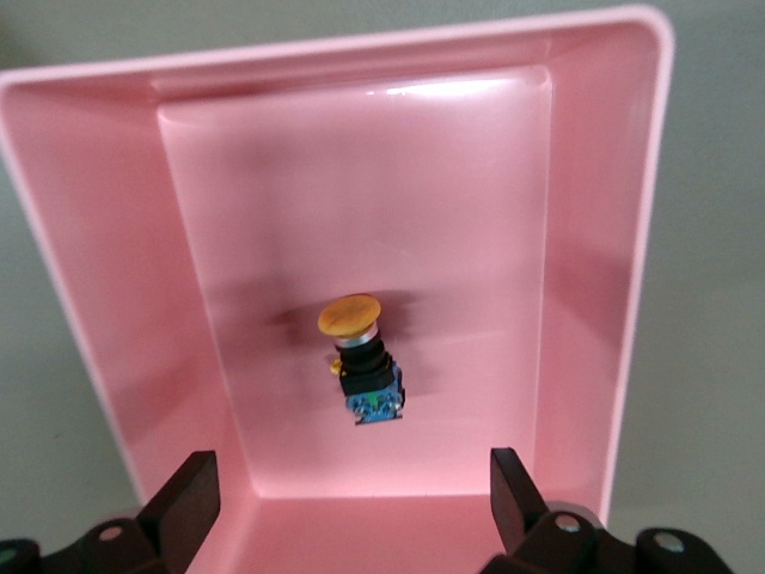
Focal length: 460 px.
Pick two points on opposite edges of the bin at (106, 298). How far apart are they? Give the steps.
Real size ≈ 24.8 cm
Opposite edges: (78, 339), (641, 280)
Apparent size = √((641 − 78)² + (339 − 280)²) = 566 px
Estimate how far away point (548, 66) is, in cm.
23.9
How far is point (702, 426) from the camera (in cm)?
33.2
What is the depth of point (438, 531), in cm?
34.2
